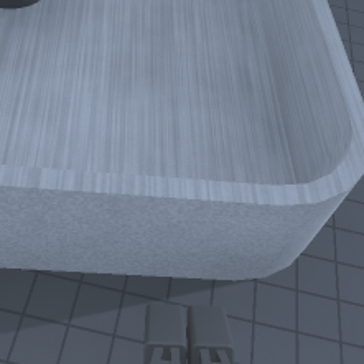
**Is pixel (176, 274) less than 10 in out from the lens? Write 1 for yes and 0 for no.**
1

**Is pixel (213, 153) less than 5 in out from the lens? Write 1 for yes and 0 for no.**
0

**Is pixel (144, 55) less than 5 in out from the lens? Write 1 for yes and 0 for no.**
0

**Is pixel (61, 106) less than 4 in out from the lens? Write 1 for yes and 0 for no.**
0

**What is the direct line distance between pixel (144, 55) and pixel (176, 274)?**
114 mm

